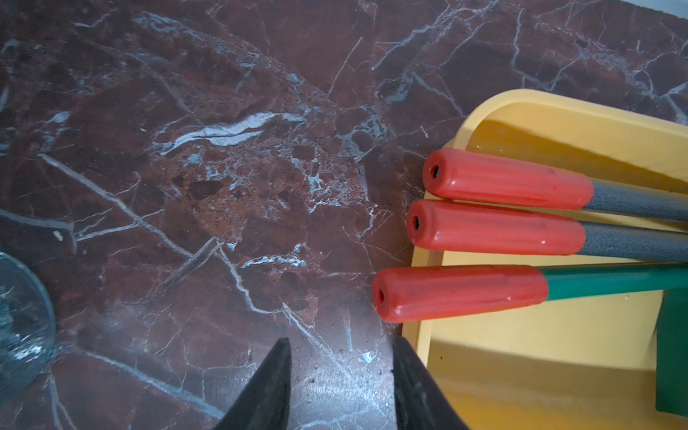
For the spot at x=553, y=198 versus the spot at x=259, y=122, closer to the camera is the spot at x=553, y=198.
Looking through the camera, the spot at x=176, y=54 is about 20.4 centimetres away.
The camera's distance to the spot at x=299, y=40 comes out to 21.3 centimetres.
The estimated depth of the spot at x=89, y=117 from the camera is 19.8 centimetres.
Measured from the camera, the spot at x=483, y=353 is 23.0 centimetres away.
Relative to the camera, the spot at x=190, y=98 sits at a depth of 20.5 centimetres.
